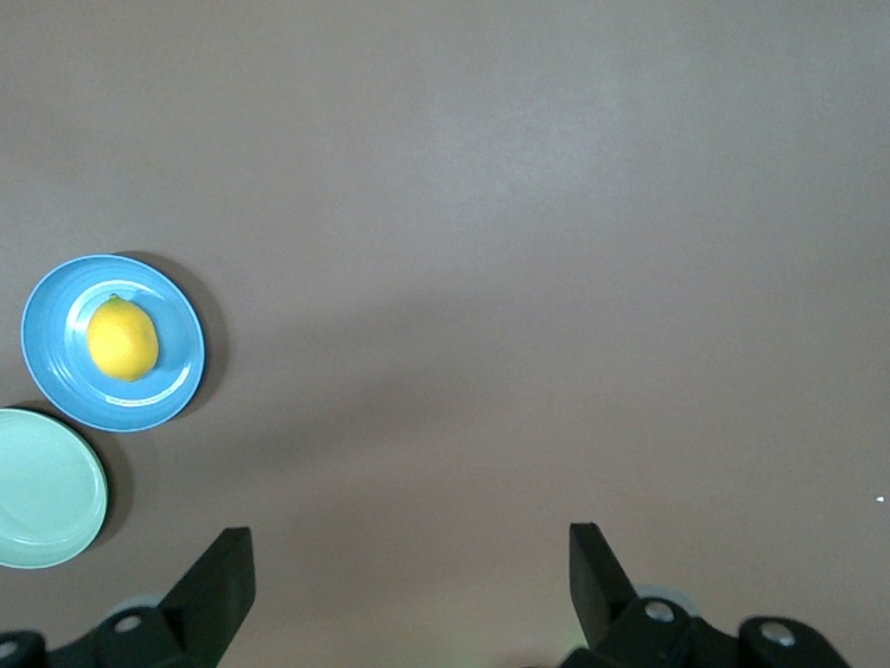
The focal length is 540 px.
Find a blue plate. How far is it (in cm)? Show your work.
Location: (63, 302)
Endpoints: (46, 276), (179, 410)
Apparent span = √((179 − 46)² + (410 − 276)²) = 189 px
Real span ≈ 19.8 cm
Depth = focal length × real span ÷ apparent span = 540 × 19.8 ÷ 189 = 56.6 cm
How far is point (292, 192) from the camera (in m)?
0.574
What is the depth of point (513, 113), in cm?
55.9
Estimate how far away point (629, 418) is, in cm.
62.3
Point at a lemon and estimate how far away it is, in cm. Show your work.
Location: (121, 337)
Endpoints: (95, 313), (151, 369)
Apparent span = √((151 − 95)² + (369 − 313)²) = 79 px
Real span ≈ 7.7 cm
Depth = focal length × real span ÷ apparent span = 540 × 7.7 ÷ 79 = 52.6 cm
